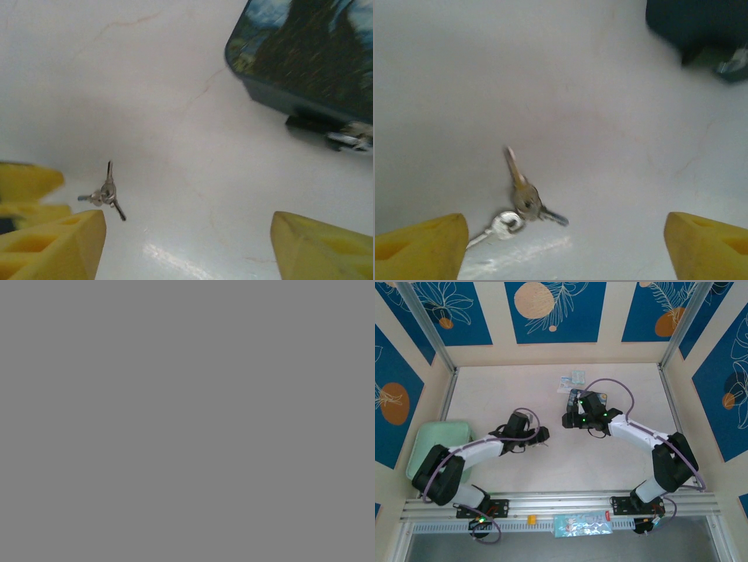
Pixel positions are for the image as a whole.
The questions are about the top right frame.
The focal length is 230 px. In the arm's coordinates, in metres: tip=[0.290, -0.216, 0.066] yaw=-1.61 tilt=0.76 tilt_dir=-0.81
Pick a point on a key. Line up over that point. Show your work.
Key: pixel (523, 201)
Where the gripper would land: (521, 201)
Offset right in the picture ~ 0.001 m
Offset up in the picture ~ 0.000 m
Picture right, in the arm's axes = (cos(yaw), sin(yaw)) = (cos(-1.61), sin(-1.61)) = (-0.039, -0.999)
Picture up, in the arm's axes = (-sin(yaw), cos(yaw)) = (0.999, -0.039)
Move = offset right * picture right + offset up * picture up = 0.001 * (-0.039, -0.999) + 0.000 * (0.999, -0.039) = (0.000, -0.001) m
New position = tip + move = (0.290, -0.216) + (0.000, -0.001) = (0.290, -0.217) m
Length of the move = sqrt(0.000**2 + (-0.001)**2) = 0.001 m
Lined up before the move (within 0.02 m)? 0.001 < 0.02, so yes
